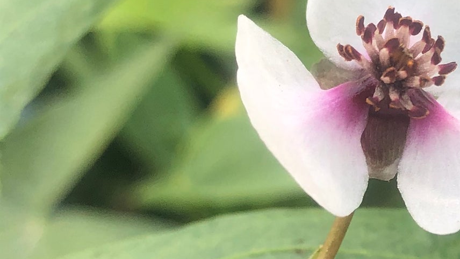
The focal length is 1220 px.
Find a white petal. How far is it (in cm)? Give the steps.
Location: (303, 120)
Edge pixels: (237, 23), (359, 203)
Span in the image = sqrt((359 - 237)^2 + (203 - 23)^2) = 217 px
True span ≈ 1.6 cm
Depth = focal length * true span / span in the image = 1220 * 1.6 / 217 = 9.0 cm
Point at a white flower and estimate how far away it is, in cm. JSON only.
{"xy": [401, 82], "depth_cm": 9.7}
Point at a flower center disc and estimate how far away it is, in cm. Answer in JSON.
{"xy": [399, 62], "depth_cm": 9.7}
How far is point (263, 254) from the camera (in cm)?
10.5
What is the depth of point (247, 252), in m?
0.105
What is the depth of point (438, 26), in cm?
9.5
